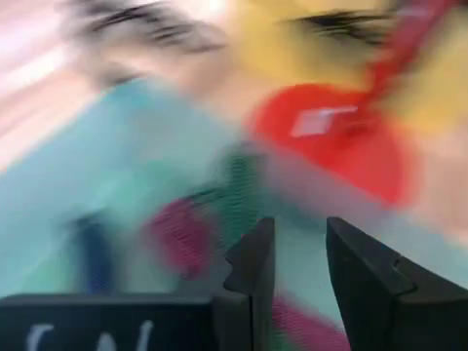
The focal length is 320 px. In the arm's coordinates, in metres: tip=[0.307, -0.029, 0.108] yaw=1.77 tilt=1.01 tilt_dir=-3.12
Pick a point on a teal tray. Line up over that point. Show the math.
Teal tray: pixel (78, 196)
Where the gripper would land: (242, 314)
Offset right in the image ≈ -0.120 m
Offset up in the image ≈ 0.070 m
Image right, in the arm's axes = (cos(yaw), sin(yaw)) = (cos(1.77), sin(1.77)) = (-0.198, 0.980)
Image up, in the arm's axes = (-sin(yaw), cos(yaw)) = (-0.980, -0.198)
Move = offset right · image right + offset up · image up = -0.120 · (-0.198, 0.980) + 0.070 · (-0.980, -0.198) = (-0.045, -0.131) m
Target = tip + move = (0.307, -0.029) + (-0.045, -0.131) = (0.262, -0.160) m
Length of the move = √((-0.045)² + (-0.131)²) = 0.139 m
Lined up to begin with (within 0.02 m)? 0.139 ≥ 0.02, so no
